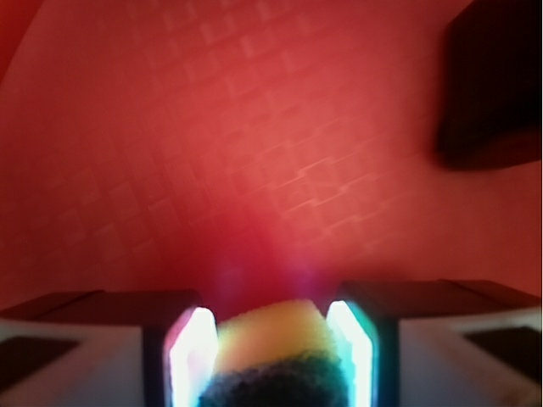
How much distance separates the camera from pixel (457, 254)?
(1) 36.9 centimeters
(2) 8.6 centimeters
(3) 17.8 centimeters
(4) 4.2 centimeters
(2)
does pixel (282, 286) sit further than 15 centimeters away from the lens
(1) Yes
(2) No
(2)
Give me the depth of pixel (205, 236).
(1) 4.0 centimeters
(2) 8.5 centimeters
(2)
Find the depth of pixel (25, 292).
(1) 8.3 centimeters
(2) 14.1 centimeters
(1)
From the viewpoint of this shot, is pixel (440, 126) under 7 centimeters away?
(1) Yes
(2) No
(2)
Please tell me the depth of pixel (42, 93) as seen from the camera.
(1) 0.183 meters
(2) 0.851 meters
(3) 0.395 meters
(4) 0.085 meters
(4)
